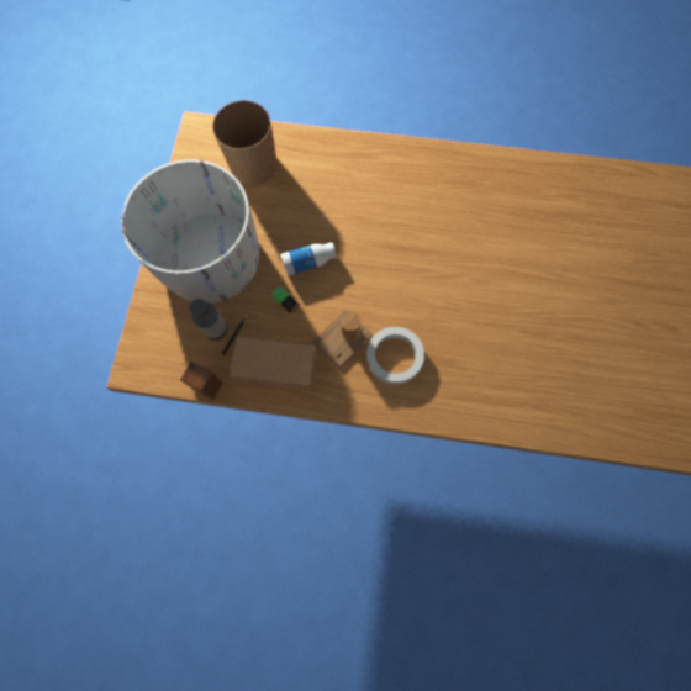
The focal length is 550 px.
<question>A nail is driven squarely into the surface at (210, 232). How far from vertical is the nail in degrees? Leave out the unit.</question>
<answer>0</answer>
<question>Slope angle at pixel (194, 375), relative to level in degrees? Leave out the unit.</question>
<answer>0</answer>
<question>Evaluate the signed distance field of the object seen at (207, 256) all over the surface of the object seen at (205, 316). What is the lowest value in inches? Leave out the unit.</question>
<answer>0.9</answer>
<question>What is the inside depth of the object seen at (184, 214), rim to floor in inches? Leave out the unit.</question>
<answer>6.3</answer>
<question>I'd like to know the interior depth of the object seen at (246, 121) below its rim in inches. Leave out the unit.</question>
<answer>4.9</answer>
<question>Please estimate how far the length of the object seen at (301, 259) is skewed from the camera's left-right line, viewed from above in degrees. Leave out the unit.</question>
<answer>18</answer>
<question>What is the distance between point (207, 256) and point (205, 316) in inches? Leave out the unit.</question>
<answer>7.6</answer>
